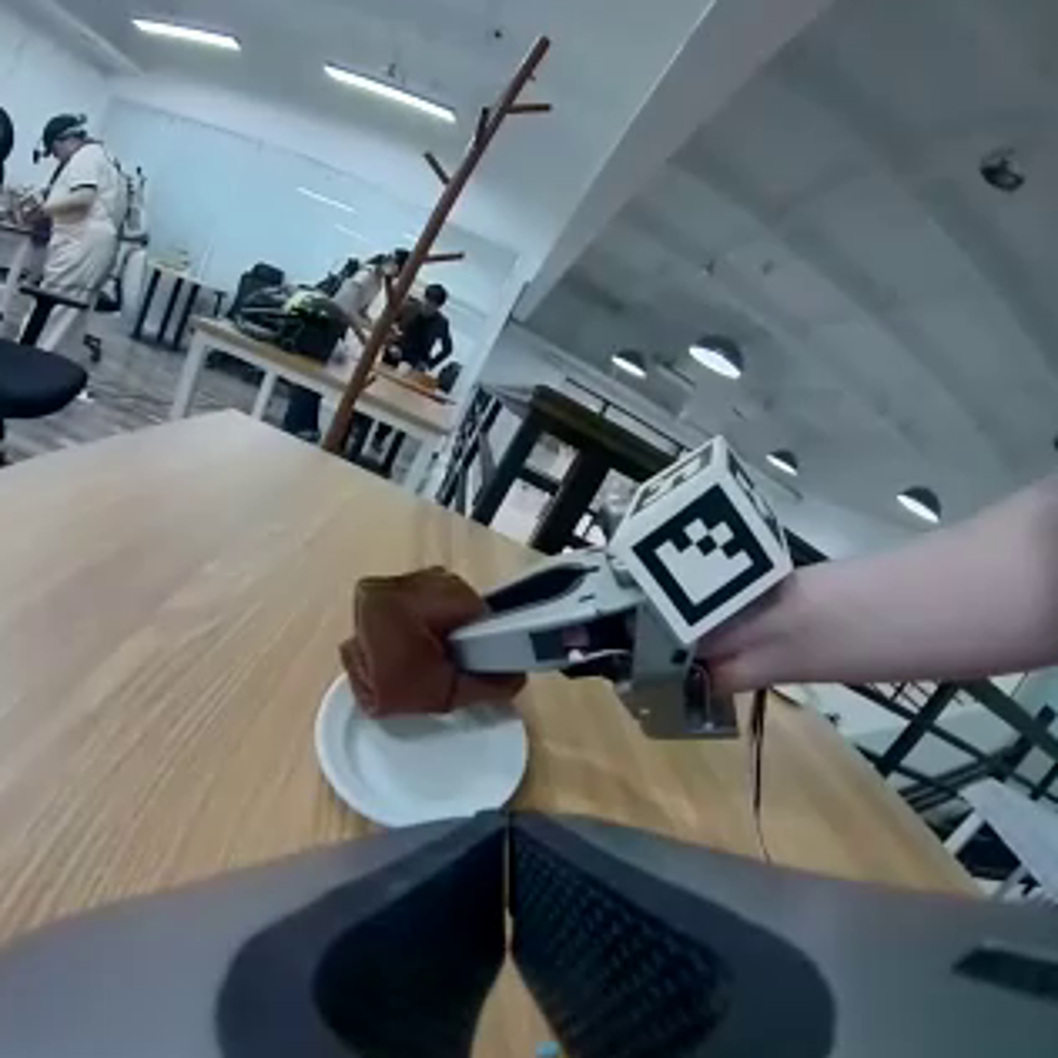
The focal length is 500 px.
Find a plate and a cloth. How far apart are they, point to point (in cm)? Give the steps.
Plate: at (423, 758), depth ≈ 29.5 cm
Cloth: at (410, 644), depth ≈ 27.3 cm
Offset in the image plane ≈ 7.5 cm
Depth offset = 29.5 − 27.3 = 2.2 cm
Straight-line distance = √(offset in the image plane² + depth offset²) = √(7.5² + 2.2²) = 7.8 cm
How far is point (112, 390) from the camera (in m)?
2.87
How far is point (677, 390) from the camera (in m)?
5.97
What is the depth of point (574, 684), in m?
0.48
